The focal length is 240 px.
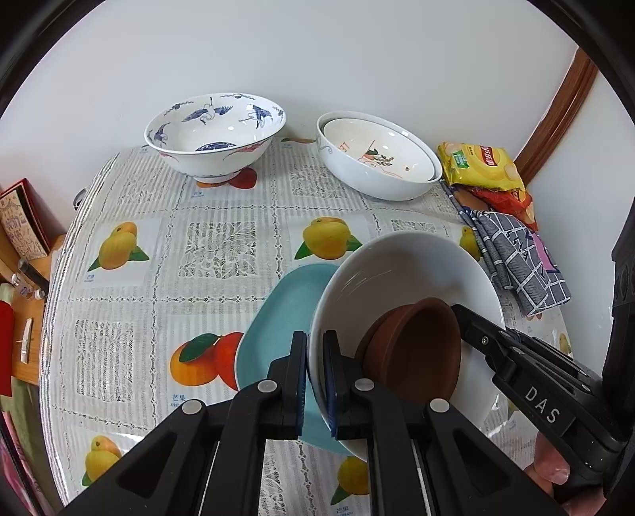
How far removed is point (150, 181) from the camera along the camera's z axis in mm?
267

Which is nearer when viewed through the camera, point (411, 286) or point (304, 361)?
point (304, 361)

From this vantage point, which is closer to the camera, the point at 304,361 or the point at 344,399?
the point at 344,399

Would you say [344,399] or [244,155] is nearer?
[344,399]

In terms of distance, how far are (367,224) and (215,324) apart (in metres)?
0.205

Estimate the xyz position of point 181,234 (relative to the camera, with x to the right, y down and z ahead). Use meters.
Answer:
(-0.145, -0.045, 0.238)

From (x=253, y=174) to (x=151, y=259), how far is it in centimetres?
17.6

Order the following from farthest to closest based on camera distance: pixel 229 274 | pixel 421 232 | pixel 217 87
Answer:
pixel 217 87
pixel 229 274
pixel 421 232

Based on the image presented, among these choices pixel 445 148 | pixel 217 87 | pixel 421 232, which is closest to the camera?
pixel 421 232

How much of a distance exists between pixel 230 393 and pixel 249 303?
0.274 feet

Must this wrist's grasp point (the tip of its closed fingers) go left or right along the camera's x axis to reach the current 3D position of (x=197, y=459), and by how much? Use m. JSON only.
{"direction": "left", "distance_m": 0.033}

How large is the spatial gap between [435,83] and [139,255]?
541 millimetres

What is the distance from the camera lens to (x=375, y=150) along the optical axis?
0.375m

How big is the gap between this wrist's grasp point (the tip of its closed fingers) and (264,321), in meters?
0.066

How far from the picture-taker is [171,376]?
0.560 feet

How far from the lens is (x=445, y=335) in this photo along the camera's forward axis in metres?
0.120

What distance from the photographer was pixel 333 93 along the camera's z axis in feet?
1.059

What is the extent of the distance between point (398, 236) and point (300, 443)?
0.176 metres

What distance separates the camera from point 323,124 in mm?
310

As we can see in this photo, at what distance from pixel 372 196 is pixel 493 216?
223 millimetres

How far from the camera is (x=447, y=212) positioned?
0.364 meters

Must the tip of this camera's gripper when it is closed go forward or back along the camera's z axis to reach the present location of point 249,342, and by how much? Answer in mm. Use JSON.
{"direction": "forward", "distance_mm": 39}

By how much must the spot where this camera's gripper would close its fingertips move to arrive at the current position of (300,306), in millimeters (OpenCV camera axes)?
(-11, -9, 75)

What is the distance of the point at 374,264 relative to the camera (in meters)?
0.126

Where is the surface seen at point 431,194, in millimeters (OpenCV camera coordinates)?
(207, -143, 378)

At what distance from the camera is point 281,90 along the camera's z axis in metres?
0.304

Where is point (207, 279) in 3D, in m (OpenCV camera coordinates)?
(-0.102, 0.003, 0.221)
